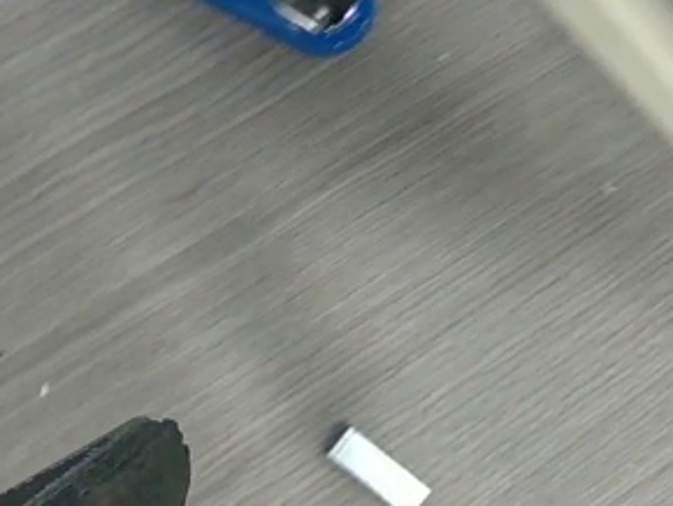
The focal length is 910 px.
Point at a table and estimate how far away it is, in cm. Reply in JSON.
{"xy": [66, 226], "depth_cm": 28.7}
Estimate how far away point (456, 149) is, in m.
0.319
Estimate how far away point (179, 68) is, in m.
0.295
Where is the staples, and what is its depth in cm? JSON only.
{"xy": [379, 472], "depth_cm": 30.8}
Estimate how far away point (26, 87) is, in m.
0.284
